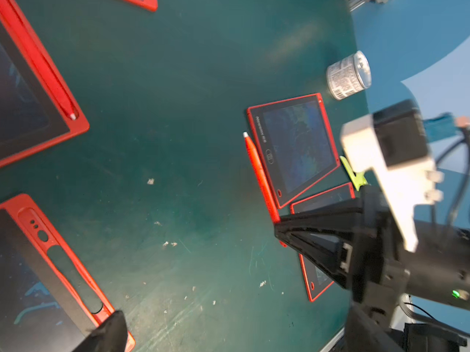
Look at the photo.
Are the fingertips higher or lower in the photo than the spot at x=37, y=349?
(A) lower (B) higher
B
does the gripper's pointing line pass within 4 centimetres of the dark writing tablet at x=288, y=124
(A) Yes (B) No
B
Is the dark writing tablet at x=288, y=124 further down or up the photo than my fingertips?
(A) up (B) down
A
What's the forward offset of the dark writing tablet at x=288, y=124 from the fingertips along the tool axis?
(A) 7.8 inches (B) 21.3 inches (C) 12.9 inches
C
